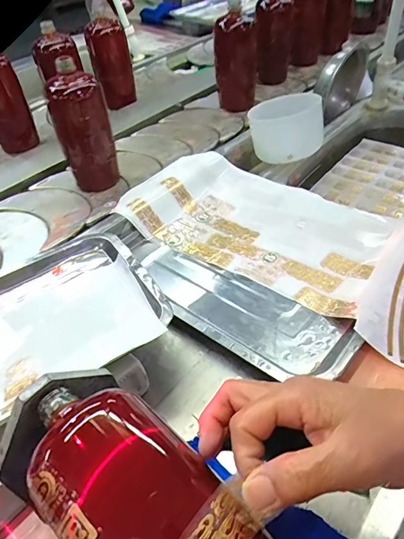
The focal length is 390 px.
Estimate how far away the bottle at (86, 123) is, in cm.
61.0
